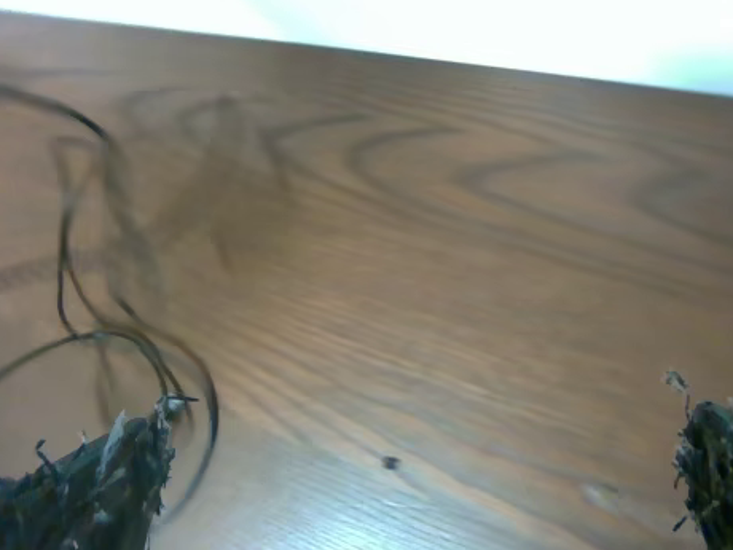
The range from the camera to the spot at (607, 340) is 35 cm.
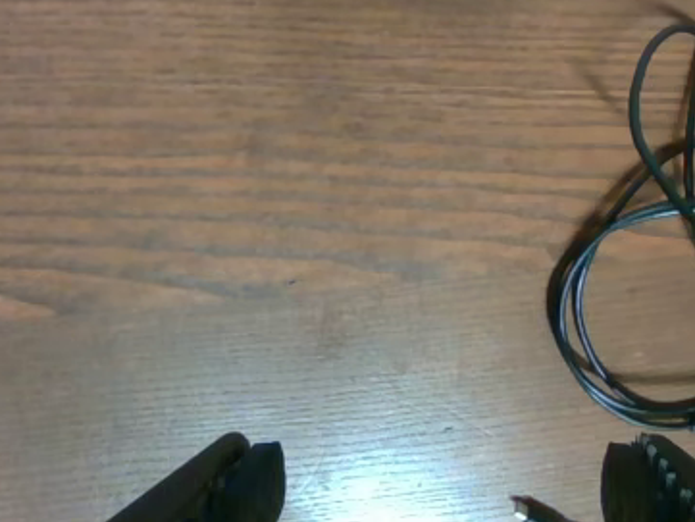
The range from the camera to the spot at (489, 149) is 32 cm.
